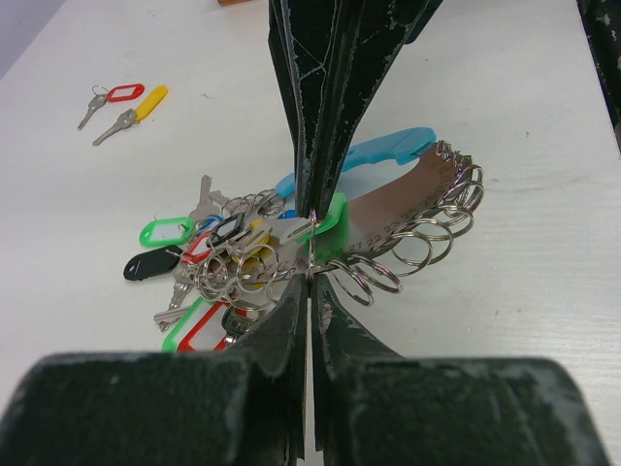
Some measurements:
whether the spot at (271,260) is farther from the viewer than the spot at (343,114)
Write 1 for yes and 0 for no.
1
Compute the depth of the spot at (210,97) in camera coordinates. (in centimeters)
35.4 cm
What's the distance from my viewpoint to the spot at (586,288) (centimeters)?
17.7 cm
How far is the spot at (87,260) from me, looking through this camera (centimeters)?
29.0 cm
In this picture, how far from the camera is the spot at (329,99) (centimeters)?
11.5 cm
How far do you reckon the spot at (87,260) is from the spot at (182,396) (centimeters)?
30.7 cm
